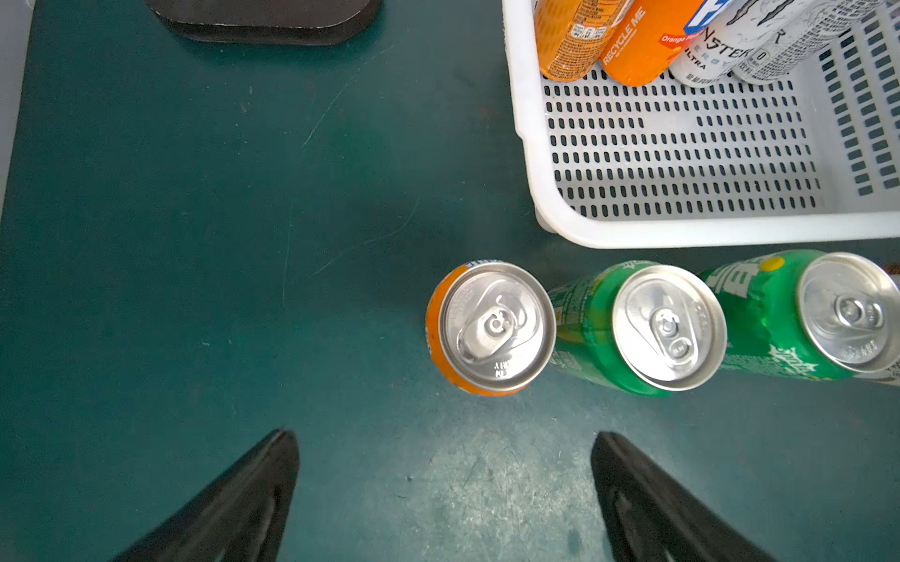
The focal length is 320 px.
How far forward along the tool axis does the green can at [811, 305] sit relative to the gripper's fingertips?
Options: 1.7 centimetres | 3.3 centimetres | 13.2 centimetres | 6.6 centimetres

6.6 centimetres

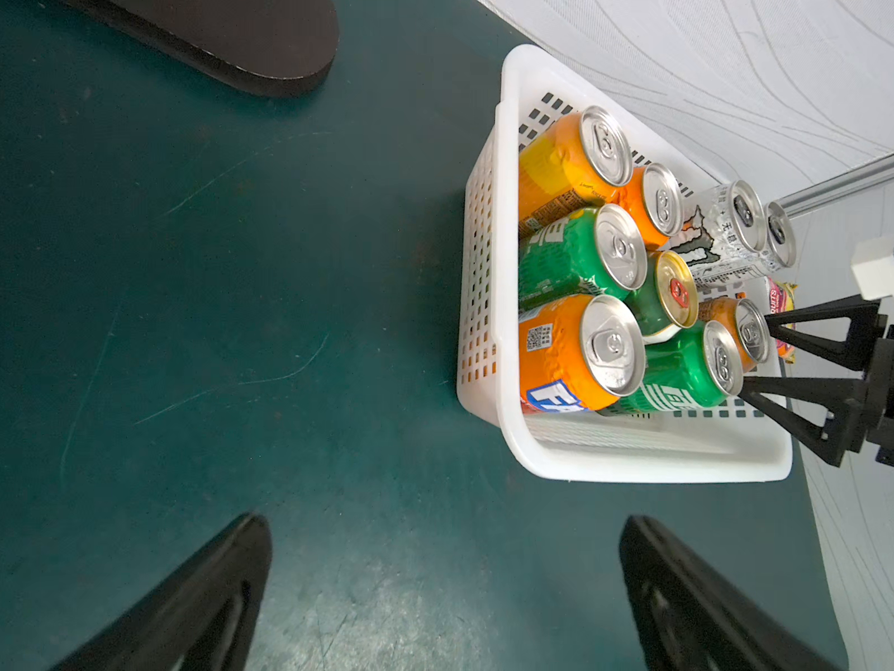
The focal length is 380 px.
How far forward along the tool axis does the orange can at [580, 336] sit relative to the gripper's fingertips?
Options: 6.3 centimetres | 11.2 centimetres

11.2 centimetres

